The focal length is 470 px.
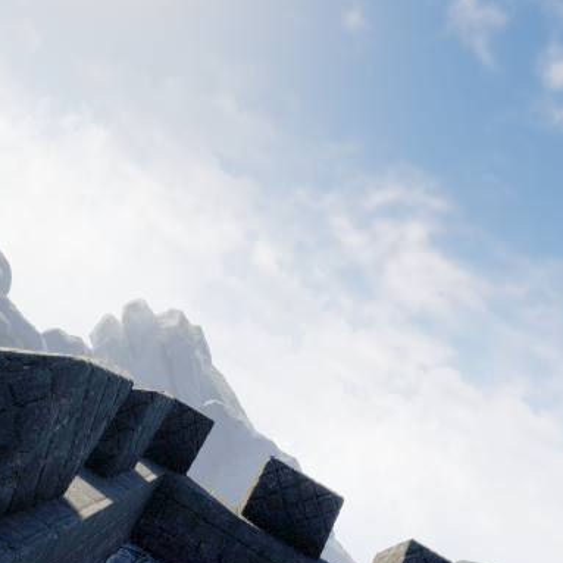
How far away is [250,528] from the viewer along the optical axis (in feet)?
23.7

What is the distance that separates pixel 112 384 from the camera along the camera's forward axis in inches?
135

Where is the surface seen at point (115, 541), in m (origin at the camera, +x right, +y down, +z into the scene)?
(-2.03, 3.15, 5.87)

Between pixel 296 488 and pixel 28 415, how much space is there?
19.3 feet

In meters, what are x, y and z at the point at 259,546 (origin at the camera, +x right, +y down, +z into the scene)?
(-0.34, 3.88, 7.17)

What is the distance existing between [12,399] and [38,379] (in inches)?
6.5

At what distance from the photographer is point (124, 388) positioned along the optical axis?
12.4 ft

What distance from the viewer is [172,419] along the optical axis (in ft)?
25.1

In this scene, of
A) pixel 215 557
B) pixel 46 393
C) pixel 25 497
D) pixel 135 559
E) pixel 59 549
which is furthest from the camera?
pixel 215 557

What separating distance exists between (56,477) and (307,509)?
5.22 m

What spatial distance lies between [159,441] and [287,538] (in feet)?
8.08

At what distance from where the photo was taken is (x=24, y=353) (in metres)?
2.74

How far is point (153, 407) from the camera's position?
5300 millimetres

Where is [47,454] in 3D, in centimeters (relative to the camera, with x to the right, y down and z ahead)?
(-144, 106, 293)

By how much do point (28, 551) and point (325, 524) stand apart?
585 cm

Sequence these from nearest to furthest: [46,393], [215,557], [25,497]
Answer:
[46,393] < [25,497] < [215,557]

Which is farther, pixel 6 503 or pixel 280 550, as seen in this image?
pixel 280 550

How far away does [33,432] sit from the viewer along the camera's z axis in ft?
8.60

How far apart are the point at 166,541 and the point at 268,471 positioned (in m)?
1.78

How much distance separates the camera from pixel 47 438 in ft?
9.15

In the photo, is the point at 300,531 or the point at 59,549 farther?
the point at 300,531

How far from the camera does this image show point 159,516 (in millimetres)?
7173

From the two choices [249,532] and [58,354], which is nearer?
[58,354]
